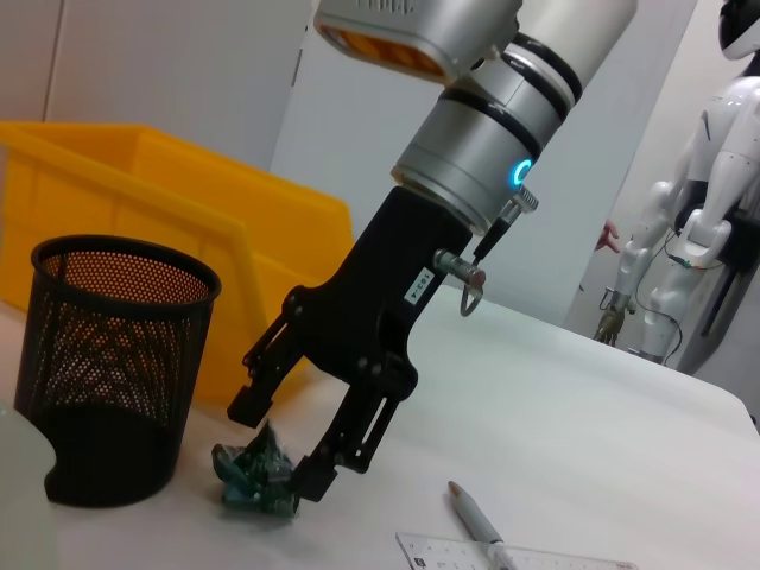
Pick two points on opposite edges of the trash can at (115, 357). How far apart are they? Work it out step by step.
Physical size ≈ 12.9 cm
Endpoints: (98, 505), (130, 239)
Size in pixels = √((130 - 98)² + (505 - 239)²) = 268 px
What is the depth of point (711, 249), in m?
1.720
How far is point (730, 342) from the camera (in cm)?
190.1
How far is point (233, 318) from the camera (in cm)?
41.5
